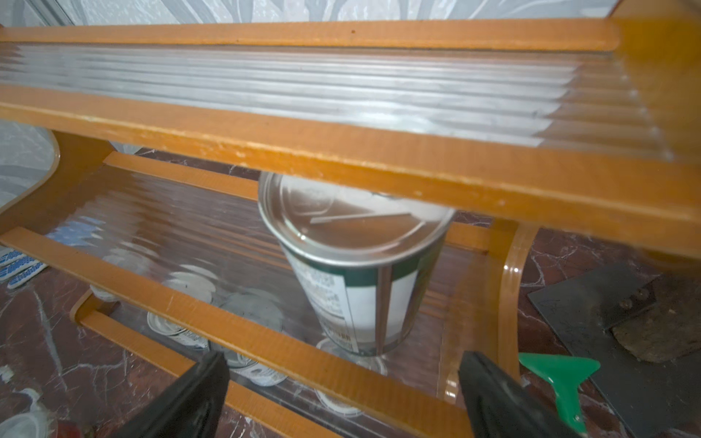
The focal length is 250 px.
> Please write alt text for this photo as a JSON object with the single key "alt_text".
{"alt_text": "A labelled metal can on a shelf of an orange-brown rack with clear panels, seen between two dark gripper fingers."}
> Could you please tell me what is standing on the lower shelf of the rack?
A metal can with a white and green label is standing on the lower shelf.
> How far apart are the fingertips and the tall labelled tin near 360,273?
4 centimeters
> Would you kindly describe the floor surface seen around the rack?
The floor is a dark reddish-brown surface with a marbled pattern of pale veins.
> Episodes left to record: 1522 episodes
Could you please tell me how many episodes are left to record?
1522 episodes
